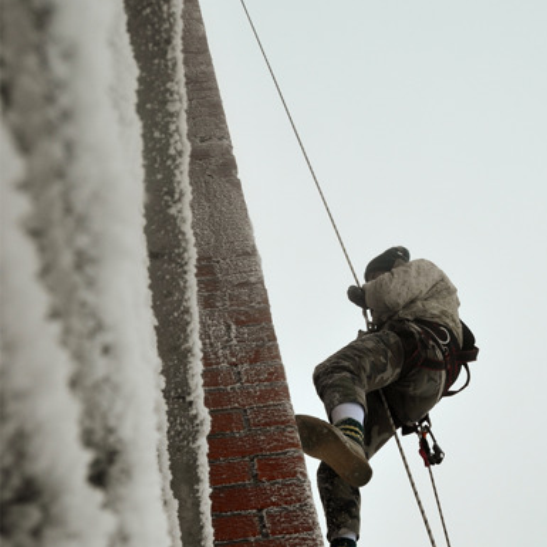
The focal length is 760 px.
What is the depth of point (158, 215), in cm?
109.8
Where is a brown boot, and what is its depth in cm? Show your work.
Position in the image: (334, 449)
Opposite edges: (296, 416), (368, 480)
Span in the image = √((368 - 296)² + (480 - 416)²) = 96 px
Real span ≈ 27.8 cm
Distance = focal length · real span / span in the image = 760 · 27.8 / 96 = 220.1 cm
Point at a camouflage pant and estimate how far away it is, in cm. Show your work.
Position in the image: (365, 388)
Opposite edges: (328, 539), (408, 323)
Span in the image = √((408 - 328)² + (539 - 323)²) = 230 px
Real span ≈ 80.1 cm
Distance = focal length · real span / span in the image = 760 · 80.1 / 230 = 264.7 cm
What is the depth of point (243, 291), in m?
1.969
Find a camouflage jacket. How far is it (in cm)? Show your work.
Position in the image: (414, 296)
Opposite edges: (364, 287), (459, 304)
Span in the image = √((459 - 364)² + (304 - 287)²) = 97 px
Real span ≈ 37.7 cm
Distance = focal length · real span / span in the image = 760 · 37.7 / 97 = 295.4 cm
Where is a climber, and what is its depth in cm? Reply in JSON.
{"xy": [374, 374], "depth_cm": 258.4}
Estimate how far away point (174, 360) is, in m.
1.217
